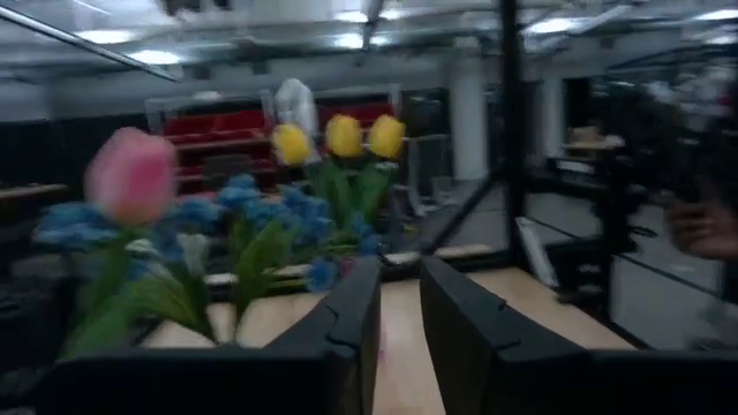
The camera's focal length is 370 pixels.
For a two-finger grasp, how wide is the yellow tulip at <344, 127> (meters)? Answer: The yellow tulip at <344, 127> is roughly 0.042 m across.
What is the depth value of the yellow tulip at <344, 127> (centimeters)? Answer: The depth of the yellow tulip at <344, 127> is 43.9 cm.
